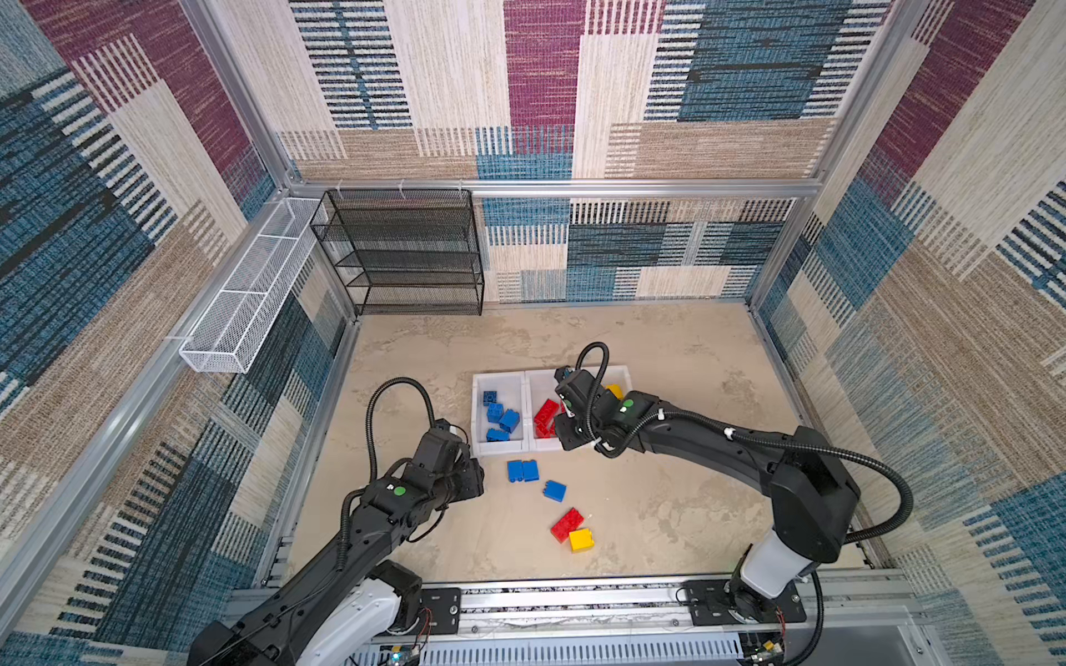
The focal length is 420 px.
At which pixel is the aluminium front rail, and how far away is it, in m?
(874, 610), 0.755 m
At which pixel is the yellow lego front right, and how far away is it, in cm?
(582, 539), 80.6 cm
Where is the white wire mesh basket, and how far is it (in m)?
(237, 321), 0.738 m
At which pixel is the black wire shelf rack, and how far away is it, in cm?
(396, 251), 111.4 cm
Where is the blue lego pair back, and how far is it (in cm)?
(523, 472), 89.7 cm
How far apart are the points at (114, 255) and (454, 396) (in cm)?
64.4
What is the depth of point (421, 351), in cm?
113.9
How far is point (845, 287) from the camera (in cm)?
90.2
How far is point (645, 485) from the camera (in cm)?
88.8
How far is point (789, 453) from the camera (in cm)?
49.1
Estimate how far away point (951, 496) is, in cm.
68.3
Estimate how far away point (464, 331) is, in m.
1.172
